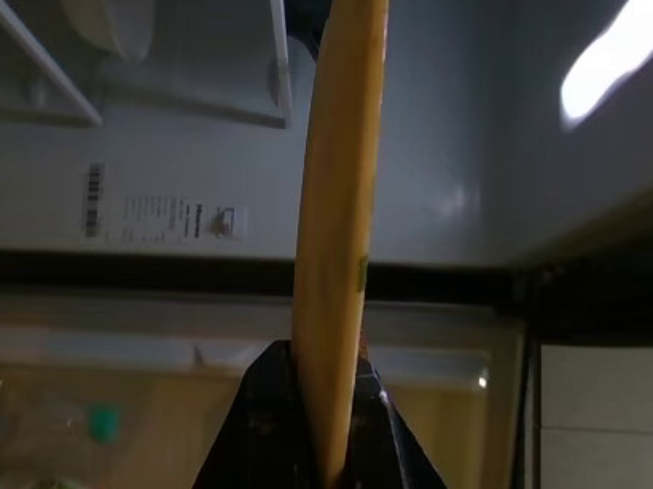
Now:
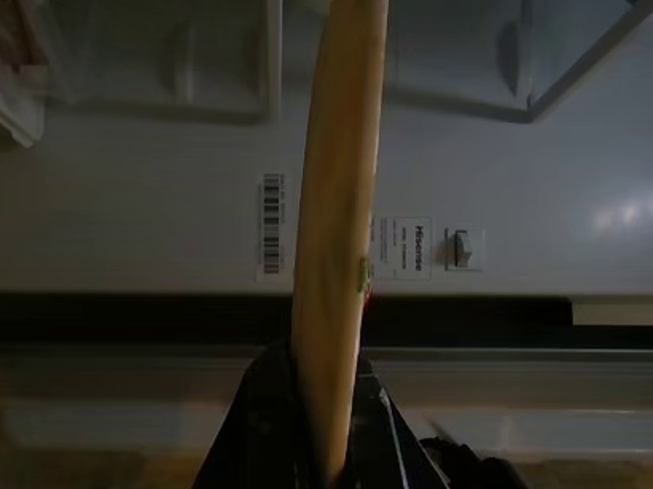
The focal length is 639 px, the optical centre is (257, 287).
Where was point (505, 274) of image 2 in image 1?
[264, 242]
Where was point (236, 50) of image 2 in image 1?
[75, 73]
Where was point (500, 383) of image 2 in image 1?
[258, 325]
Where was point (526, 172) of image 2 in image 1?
[284, 165]
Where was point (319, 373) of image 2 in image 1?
on the gripper
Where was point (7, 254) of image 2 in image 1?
out of view
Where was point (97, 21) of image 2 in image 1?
out of view
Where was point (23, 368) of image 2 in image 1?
out of view
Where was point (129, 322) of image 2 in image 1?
out of view
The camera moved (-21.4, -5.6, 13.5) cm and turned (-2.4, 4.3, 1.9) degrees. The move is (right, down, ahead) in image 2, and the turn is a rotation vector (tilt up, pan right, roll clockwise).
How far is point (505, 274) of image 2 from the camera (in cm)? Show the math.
Match in image 1: (264, 242)
Lens distortion: small
With the camera's turn undone = (264, 242) rotated by (2.4, -4.3, -1.9) degrees = (214, 215)
Shift in x = 214 - 505 = -291 px
Pixels from centre = 214 - 257 = -43 px
Depth = (focal length * move right - pixels from centre * move ahead) / shift = (639 * (-21.4) - (-43) * 13.5) / (-291) = (-13674.6 - (-580.5)) / (-291) = -13094.1 / (-291) = 45.0 cm
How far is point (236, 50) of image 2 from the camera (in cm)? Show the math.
Match in image 1: (75, 73)
Lens distortion: small
With the camera's turn undone = (75, 73) rotated by (2.4, -4.3, -1.9) degrees = (11, 44)
Shift in x = 11 - 236 = -225 px
Pixels from centre = 11 - 257 = -246 px
Depth = (focal length * move right - pixels from centre * move ahead) / shift = (639 * (-21.4) - (-246) * 13.5) / (-225) = (-13674.6 - (-3321)) / (-225) = -10353.6 / (-225) = 46.0 cm
